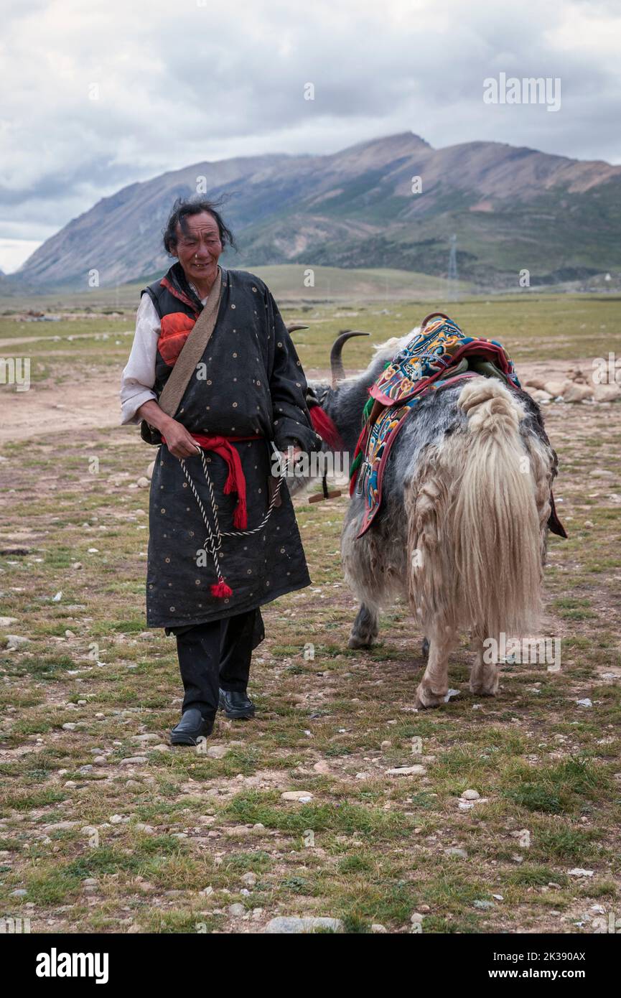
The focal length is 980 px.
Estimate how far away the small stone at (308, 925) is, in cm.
244.1
